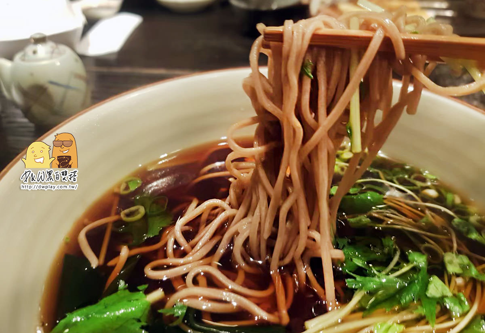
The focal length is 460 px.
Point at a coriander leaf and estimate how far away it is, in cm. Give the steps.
Pixel: (375, 283)
Endpoints: (345, 281), (407, 283)
Size in the image = sqrt((407 - 345)^2 + (283 - 281)^2) = 62 px
True size ≈ 3.4 cm
Depth = focal length * true size / size in the image = 460 * 3.4 / 62 = 25.2 cm
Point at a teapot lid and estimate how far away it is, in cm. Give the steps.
Pixel: (41, 49)
Endpoints: (16, 57), (64, 48)
Size in the image = sqrt((64 - 16)^2 + (57 - 48)^2) = 49 px
True size ≈ 3.8 cm
Depth = focal length * true size / size in the image = 460 * 3.8 / 49 = 35.7 cm
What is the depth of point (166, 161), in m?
0.352
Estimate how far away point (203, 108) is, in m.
0.354
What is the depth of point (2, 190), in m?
0.246
